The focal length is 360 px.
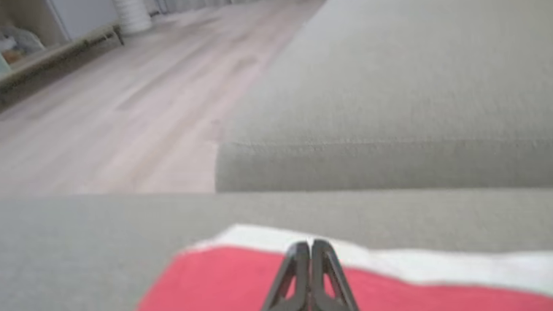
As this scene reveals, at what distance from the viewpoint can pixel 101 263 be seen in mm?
222

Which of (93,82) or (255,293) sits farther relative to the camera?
(93,82)

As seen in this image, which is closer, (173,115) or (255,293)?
(255,293)

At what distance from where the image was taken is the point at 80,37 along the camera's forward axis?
2.510 m

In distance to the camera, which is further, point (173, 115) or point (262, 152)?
point (173, 115)

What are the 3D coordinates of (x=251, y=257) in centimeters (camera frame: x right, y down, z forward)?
(-1.1, 4.2, 14.5)

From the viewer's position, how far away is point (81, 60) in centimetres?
270.2

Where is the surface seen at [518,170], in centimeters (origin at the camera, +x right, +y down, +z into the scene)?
(23.4, 1.3, 33.2)

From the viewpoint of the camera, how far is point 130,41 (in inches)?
115.57

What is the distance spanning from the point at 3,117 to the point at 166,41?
1.118 metres

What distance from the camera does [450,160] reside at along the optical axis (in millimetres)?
353

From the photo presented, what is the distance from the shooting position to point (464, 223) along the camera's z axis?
19.3 cm

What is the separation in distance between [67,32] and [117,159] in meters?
1.545

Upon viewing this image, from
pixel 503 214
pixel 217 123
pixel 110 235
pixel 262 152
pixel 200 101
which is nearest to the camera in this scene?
pixel 503 214

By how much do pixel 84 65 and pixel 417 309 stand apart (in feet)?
9.306

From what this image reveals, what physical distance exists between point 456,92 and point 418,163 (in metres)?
0.089

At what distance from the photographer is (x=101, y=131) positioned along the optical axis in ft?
4.974

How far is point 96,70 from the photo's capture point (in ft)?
7.794

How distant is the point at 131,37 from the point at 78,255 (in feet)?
10.330

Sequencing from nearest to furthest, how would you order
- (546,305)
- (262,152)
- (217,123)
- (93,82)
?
1. (546,305)
2. (262,152)
3. (217,123)
4. (93,82)

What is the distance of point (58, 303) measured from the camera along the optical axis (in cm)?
19.6

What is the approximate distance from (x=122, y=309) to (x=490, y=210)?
212 mm

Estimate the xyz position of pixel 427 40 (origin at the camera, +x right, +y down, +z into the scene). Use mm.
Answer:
(200, -151, 495)
